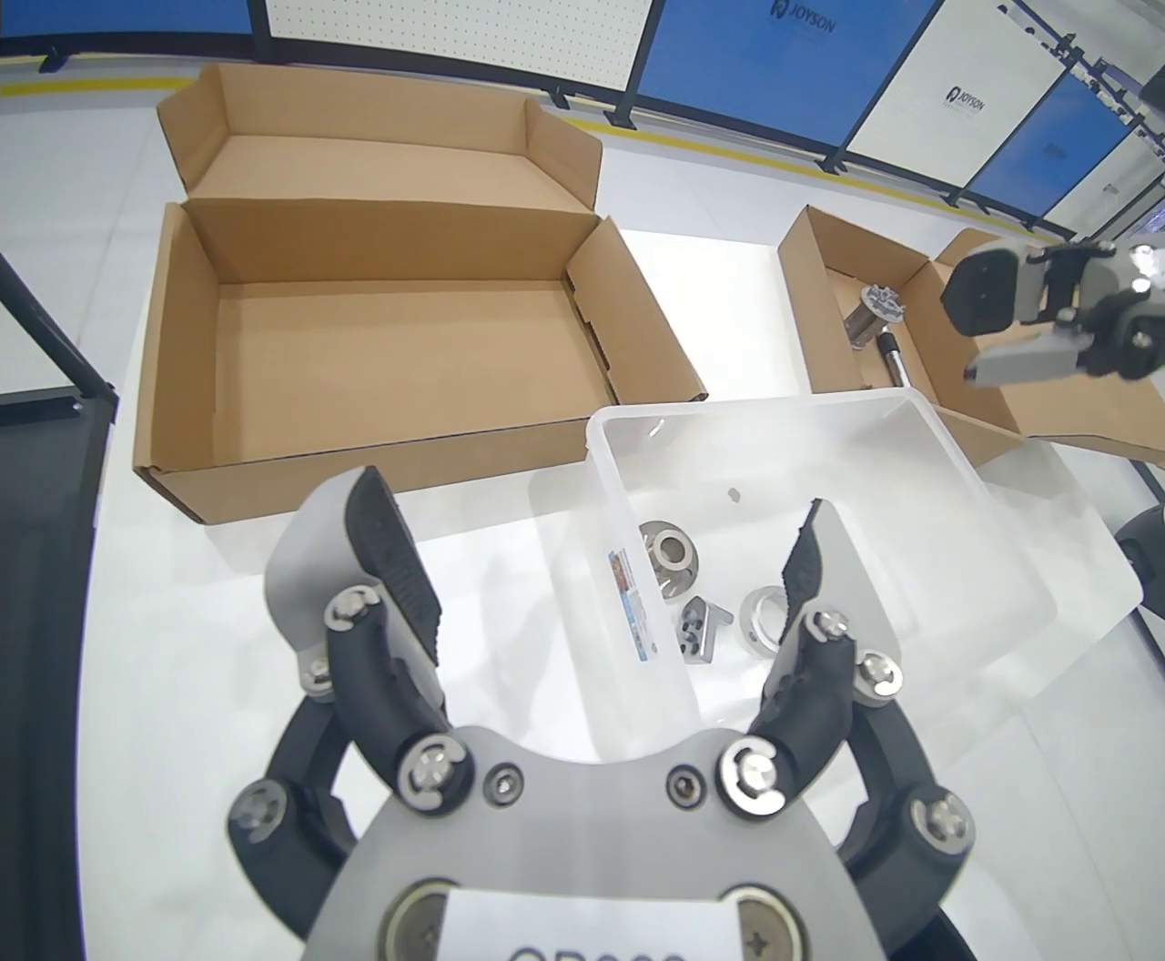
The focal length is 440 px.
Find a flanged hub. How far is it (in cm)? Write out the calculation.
Pixel: (669, 551)
Edge pixels: (661, 521), (686, 591)
Size in the image = √((686 − 661)² + (591 − 521)²) = 74 px
Real size ≈ 5.2 cm
Depth = focal length × real size / size in the image = 440 × 5.2 / 74 = 30.9 cm
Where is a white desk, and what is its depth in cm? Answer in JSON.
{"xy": [200, 619], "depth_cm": 23.0}
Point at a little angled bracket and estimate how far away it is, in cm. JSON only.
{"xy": [701, 623], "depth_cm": 28.9}
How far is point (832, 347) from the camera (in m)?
0.43
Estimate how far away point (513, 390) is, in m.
0.35
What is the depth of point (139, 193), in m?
1.07
